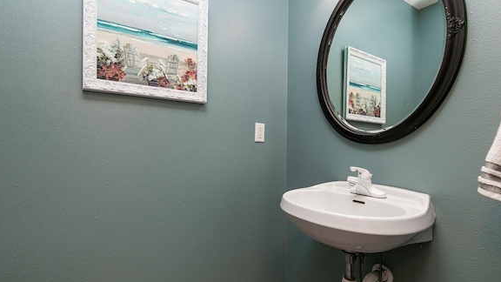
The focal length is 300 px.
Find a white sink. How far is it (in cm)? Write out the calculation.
Pixel: (360, 216)
Edge pixels: (282, 209), (433, 223)
Apparent size = √((433 - 282)² + (223 - 209)²) = 152 px
Real size ≈ 46.9 cm
Depth = focal length · real size / apparent size = 300 · 46.9 / 152 = 92.6 cm
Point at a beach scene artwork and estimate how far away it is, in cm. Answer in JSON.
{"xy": [145, 36], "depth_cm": 117.1}
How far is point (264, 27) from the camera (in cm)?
146.5
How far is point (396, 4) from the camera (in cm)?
112.1
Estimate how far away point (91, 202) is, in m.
1.11
